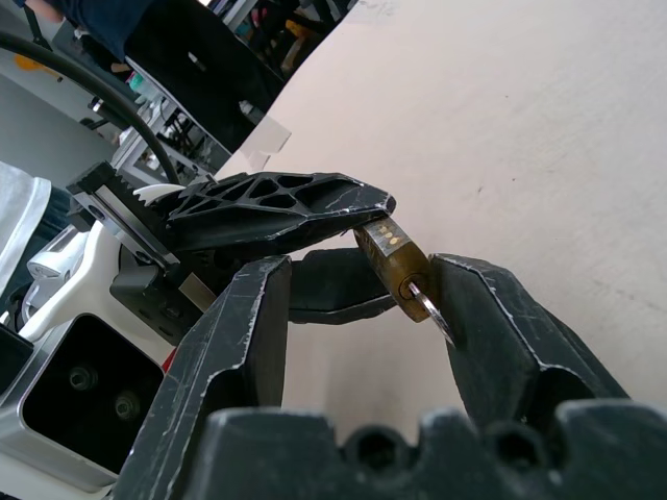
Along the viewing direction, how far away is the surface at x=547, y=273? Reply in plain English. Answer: The depth is 16.3 cm.
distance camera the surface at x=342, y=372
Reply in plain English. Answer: Looks like 21.2 cm.
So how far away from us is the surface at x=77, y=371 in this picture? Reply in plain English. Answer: The camera is 11.1 cm from the surface at x=77, y=371.
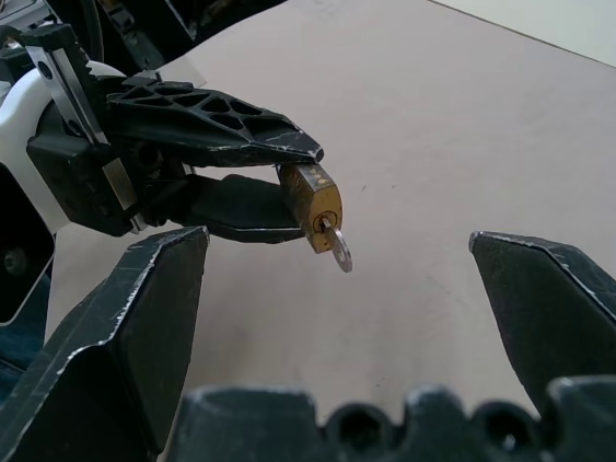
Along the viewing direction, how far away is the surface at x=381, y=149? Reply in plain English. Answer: The depth is 27.4 cm.
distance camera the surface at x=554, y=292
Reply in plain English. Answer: Looks like 7.3 cm.
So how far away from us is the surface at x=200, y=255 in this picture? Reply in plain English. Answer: The camera is 10.4 cm from the surface at x=200, y=255.
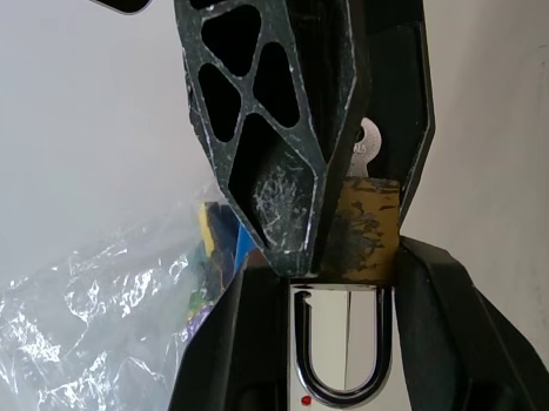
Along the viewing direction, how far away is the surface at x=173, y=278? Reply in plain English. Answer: The depth is 51.3 cm.
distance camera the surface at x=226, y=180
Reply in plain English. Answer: Looks like 7.5 cm.
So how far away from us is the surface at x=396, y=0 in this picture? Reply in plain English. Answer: The camera is 10.3 cm from the surface at x=396, y=0.
